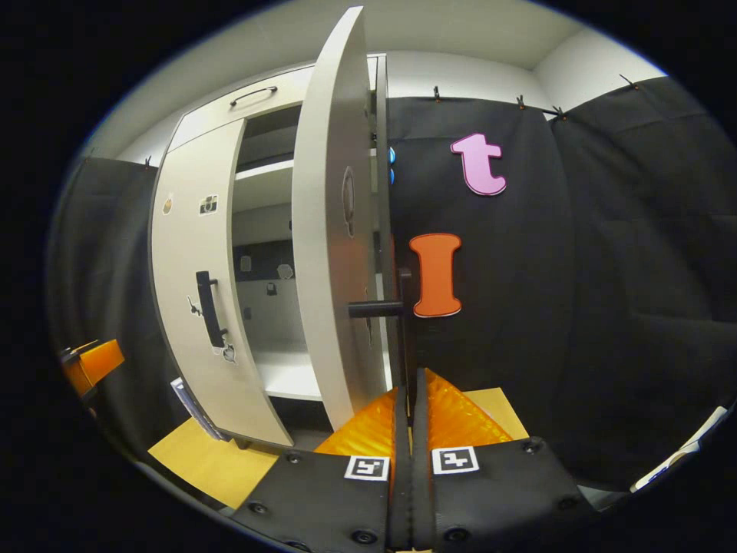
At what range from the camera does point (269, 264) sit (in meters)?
0.302

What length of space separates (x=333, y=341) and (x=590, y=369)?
443 mm

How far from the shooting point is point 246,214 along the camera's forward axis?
0.966ft

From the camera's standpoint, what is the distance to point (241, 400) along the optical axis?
0.193 metres

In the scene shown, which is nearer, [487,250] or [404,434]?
[404,434]

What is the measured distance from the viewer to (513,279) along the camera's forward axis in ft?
1.094

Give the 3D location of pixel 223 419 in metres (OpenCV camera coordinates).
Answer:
(-0.182, 0.186, 0.206)

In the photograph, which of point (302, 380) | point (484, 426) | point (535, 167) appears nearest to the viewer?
point (484, 426)

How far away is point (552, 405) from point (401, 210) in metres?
0.518

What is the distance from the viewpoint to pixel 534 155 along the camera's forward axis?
0.984 ft

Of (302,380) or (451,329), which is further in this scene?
(451,329)

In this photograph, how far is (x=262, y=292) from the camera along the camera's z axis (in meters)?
0.308

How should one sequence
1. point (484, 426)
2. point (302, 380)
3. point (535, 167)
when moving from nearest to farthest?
point (484, 426) → point (302, 380) → point (535, 167)

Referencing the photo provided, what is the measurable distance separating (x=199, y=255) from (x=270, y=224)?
136mm

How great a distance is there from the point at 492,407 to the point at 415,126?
52.8cm

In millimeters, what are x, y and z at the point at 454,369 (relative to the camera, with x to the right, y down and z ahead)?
(139, 178, 365)

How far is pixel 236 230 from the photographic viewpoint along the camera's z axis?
0.977 feet

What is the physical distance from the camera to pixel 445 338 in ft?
1.186

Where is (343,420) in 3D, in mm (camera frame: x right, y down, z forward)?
(-15, 79, 101)

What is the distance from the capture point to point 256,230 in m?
0.297

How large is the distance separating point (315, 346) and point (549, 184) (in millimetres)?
431

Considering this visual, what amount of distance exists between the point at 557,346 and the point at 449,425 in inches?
15.55

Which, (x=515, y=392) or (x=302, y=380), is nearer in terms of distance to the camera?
(x=302, y=380)
